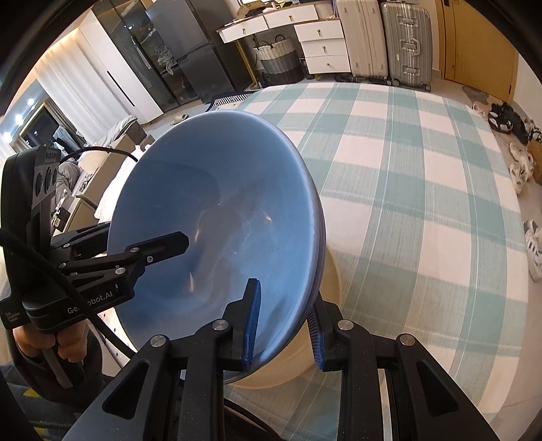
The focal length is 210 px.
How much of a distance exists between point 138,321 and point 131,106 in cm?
396.4

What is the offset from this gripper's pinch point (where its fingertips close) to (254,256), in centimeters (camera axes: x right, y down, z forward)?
(-2.3, -1.7, 4.8)

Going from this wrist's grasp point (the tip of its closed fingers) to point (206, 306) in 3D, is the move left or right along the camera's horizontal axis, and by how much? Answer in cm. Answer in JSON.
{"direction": "left", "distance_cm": 7.0}

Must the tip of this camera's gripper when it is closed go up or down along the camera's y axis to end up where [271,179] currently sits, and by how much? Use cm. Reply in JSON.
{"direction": "up", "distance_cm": 7.4}

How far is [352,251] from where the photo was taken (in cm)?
25.5

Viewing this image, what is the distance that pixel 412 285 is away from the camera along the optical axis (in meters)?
0.21

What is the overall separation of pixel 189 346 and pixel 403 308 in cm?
22.9

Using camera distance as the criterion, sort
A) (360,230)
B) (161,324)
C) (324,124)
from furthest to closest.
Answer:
(324,124), (360,230), (161,324)

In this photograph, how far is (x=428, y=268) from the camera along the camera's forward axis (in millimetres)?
211

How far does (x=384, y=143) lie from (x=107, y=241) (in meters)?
0.43

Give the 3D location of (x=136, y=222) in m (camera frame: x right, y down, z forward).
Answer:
(-0.138, -0.011, 0.164)

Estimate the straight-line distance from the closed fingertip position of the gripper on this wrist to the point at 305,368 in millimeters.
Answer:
101

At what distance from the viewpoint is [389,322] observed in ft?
0.66

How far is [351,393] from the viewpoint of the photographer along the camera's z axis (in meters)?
0.04

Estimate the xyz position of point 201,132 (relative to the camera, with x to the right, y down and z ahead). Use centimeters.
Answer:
(-6.2, -8.0, 14.1)

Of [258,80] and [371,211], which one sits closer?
[371,211]

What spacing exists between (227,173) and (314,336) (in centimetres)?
14.2

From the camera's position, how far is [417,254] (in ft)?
0.73

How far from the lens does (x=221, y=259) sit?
19.4 cm

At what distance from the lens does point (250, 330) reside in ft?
0.26

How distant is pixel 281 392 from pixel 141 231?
238 millimetres

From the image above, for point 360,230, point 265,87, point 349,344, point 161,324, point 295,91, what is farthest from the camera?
point 265,87

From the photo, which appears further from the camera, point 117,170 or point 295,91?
point 117,170

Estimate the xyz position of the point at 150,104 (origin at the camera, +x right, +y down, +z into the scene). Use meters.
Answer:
(-2.038, -2.019, 2.316)

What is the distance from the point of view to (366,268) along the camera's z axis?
9.41 inches

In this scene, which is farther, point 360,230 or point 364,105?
point 364,105

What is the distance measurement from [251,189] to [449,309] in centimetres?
26.3
